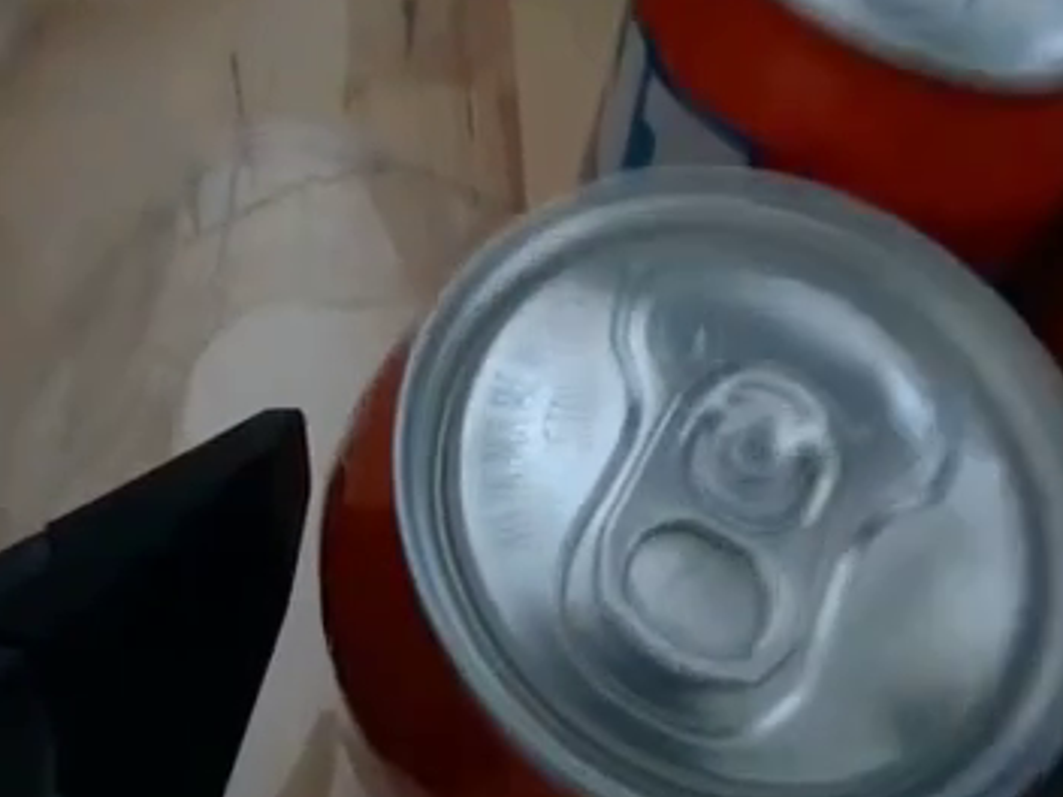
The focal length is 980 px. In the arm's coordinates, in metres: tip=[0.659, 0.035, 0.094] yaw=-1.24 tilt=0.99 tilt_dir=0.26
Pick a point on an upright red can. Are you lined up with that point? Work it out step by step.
Upright red can: at (735, 484)
Going straight down, the gripper lands at: (617, 450)
Error right in the image ≈ 0.002 m
Error up in the image ≈ -0.019 m
Image right, in the arm's axes = (cos(yaw), sin(yaw)) = (cos(-1.24), sin(-1.24)) = (0.325, -0.946)
Image up, in the arm's axes = (-sin(yaw), cos(yaw)) = (0.946, 0.325)
Move = error right × image right + error up × image up = 0.002 × (0.325, -0.946) + (-0.019) × (0.946, 0.325) = (-0.017, -0.008) m
Target = tip + move = (0.659, 0.035) + (-0.017, -0.008) = (0.642, 0.027) m
Distance to move = √((-0.017)² + (-0.008)²) = 0.019 m
Lined up (within 0.02 m)? 0.019 < 0.02, so yes
